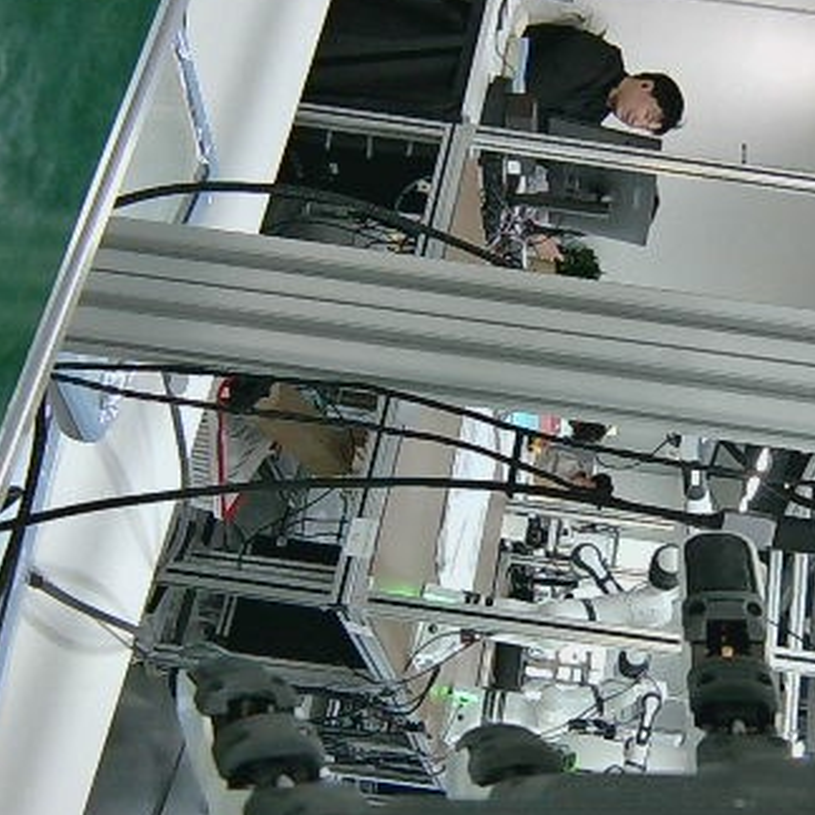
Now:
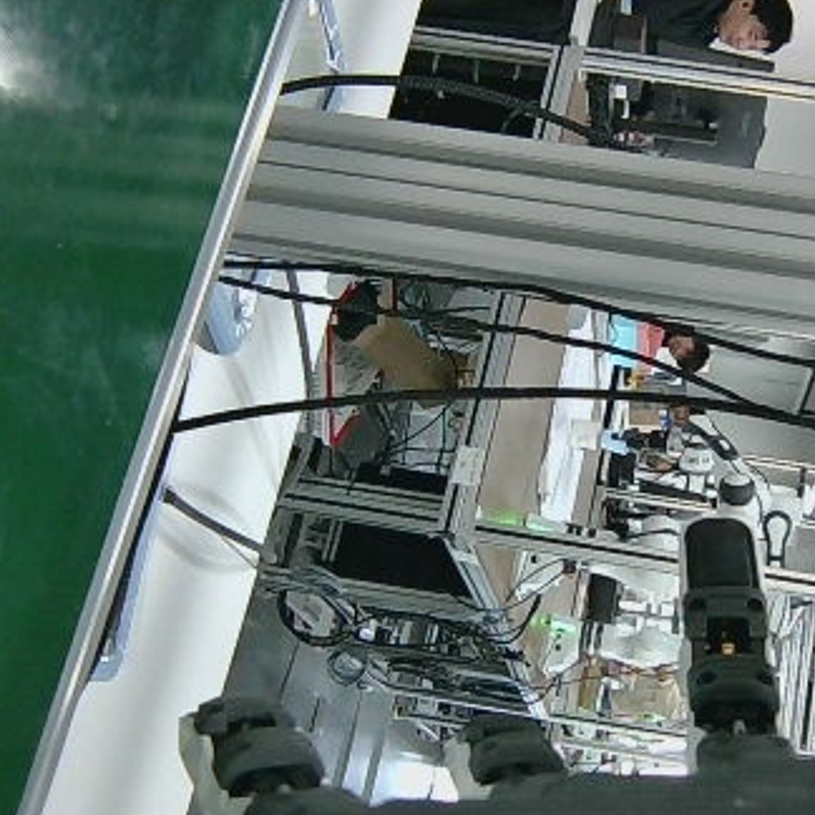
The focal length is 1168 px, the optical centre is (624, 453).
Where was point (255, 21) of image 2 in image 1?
[78, 160]
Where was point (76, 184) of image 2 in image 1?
out of view
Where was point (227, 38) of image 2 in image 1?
[48, 179]
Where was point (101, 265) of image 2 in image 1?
out of view
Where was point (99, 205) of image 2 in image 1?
out of view
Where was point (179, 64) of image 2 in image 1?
out of view
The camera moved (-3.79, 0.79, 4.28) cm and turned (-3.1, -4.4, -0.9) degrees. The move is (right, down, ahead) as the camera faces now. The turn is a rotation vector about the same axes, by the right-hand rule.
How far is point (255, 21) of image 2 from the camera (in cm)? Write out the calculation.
In image 1: (78, 160)
Lens distortion: small
Without the rotation = (78, 160) rotated by (3.1, 4.4, 0.9) degrees = (181, 95)
Parallax in x = 181 - 255 = -74 px
Pixels from centre = 181 - 624 = -443 px
Depth = (focal length × move right - pixels from centre × move ahead) / parallax = (1168 × (-3.79) - (-443) × 4.28) / (-74) = (-4426.72 - (-1896.04)) / (-74) = -2530.68 / (-74) = 34.2 cm
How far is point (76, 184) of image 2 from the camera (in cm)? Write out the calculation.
In image 1: out of view, so can't triangulate
Depth ≈ 25.4 cm
